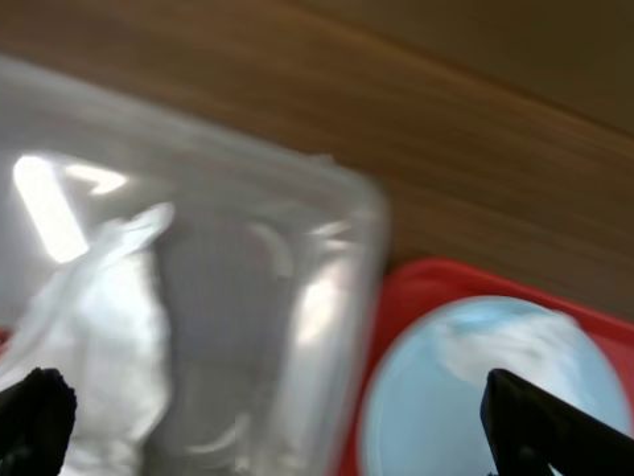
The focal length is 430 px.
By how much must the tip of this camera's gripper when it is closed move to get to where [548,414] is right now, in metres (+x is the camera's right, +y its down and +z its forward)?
(0.049, -0.004, -0.019)

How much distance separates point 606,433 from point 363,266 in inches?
8.71

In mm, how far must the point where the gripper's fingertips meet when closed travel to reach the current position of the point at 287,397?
185

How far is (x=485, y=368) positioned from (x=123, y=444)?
0.765ft

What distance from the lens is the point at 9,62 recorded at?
253mm

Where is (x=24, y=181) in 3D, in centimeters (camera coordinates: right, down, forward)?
(-17.9, -3.4, 24.5)

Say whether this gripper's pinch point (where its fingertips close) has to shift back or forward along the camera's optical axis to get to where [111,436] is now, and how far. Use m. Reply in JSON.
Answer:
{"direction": "forward", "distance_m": 0.126}

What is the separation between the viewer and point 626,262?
33.9 centimetres

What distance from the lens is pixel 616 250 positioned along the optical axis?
0.338 metres

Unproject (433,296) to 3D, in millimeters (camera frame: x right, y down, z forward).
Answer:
(78, 40, 299)

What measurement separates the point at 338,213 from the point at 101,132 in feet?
0.532

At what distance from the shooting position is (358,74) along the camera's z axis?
0.307 meters

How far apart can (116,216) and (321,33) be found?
7.42 inches

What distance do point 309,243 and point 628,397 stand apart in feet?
0.834

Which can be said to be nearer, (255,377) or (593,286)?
(255,377)

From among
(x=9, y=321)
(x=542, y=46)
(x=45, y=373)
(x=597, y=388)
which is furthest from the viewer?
(x=542, y=46)

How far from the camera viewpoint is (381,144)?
306 mm

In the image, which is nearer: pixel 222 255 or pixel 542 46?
pixel 222 255

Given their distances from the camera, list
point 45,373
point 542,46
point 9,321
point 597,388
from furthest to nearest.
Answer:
point 542,46, point 597,388, point 9,321, point 45,373

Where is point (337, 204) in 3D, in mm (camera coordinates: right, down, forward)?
(13, -23, 291)

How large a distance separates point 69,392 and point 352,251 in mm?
215

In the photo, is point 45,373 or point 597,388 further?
point 597,388

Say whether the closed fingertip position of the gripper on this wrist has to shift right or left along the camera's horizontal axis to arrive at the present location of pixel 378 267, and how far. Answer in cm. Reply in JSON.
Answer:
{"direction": "right", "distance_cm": 5.0}

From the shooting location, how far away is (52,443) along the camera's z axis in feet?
0.271

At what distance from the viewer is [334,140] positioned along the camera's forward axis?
29.8 centimetres

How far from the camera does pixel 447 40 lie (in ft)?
1.058

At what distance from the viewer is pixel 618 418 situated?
0.298 meters
